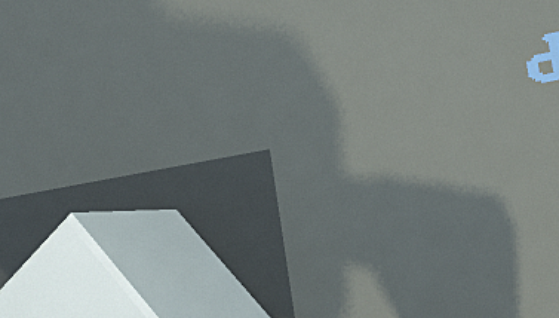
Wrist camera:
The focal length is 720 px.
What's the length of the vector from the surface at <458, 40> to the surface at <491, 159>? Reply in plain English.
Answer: About 2.7 cm, straight-line.
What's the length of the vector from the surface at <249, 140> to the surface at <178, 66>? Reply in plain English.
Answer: About 2.6 cm, straight-line.
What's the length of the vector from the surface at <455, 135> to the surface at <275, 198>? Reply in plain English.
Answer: About 4.4 cm, straight-line.
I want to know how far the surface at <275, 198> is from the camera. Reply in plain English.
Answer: The surface at <275, 198> sits about 17.0 cm away.
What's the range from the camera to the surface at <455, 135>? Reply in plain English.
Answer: The surface at <455, 135> sits about 15.9 cm away.
